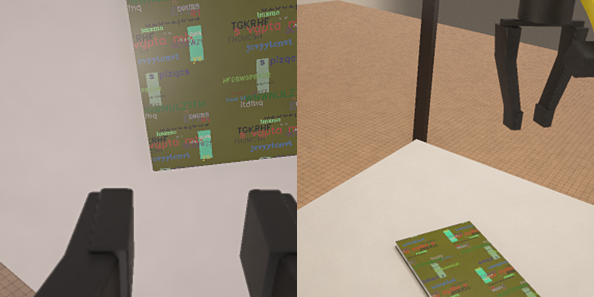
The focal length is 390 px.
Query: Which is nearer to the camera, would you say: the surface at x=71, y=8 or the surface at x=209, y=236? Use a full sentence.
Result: Depth-wise, of the surface at x=71, y=8 and the surface at x=209, y=236, the nearer is the surface at x=71, y=8.
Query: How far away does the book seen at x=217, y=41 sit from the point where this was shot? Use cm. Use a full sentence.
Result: The distance from the camera to the book seen at x=217, y=41 comes out to 30.4 cm.
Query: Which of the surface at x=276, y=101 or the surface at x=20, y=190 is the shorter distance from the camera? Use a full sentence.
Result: Comparing the surface at x=276, y=101 with the surface at x=20, y=190, the nearer to the camera is the surface at x=276, y=101.
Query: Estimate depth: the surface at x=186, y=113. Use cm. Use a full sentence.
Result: The surface at x=186, y=113 has a depth from the camera of 33.3 cm.
